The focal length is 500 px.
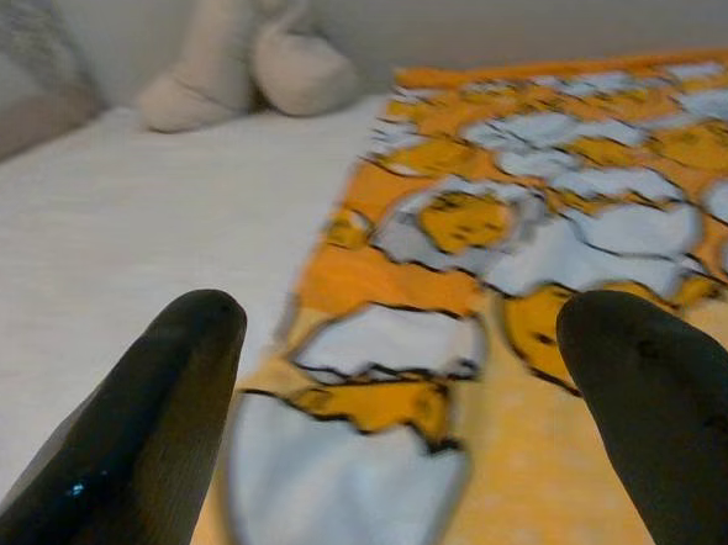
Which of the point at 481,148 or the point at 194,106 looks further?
the point at 194,106

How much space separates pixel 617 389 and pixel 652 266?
0.375 m

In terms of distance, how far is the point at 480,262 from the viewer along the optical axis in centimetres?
44.2

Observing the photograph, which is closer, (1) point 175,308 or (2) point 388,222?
(1) point 175,308

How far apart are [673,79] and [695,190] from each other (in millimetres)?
462

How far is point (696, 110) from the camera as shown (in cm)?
71.7

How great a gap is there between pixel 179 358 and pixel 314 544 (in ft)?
0.570

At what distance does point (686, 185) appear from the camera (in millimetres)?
524

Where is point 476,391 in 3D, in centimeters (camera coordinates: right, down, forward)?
(6.7, 7.1, 30.1)

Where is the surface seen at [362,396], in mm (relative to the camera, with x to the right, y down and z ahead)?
(-1, 80, 323)

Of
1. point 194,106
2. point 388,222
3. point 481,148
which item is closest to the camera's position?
point 388,222

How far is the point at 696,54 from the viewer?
0.937 m

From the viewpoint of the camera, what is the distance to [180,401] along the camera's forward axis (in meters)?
0.070

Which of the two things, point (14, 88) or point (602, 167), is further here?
point (14, 88)

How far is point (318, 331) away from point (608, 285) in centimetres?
22.9

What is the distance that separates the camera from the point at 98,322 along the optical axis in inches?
18.43

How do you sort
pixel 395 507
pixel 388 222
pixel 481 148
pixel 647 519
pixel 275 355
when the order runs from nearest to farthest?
pixel 647 519 < pixel 395 507 < pixel 275 355 < pixel 388 222 < pixel 481 148

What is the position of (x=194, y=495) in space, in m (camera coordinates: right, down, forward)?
(-0.026, 0.034, 0.078)

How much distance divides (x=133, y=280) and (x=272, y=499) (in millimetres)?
376

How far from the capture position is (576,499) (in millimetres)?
246

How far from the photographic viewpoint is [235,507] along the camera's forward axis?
211 millimetres

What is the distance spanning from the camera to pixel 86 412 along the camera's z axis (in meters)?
0.063

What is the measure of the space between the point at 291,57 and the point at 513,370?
0.825m
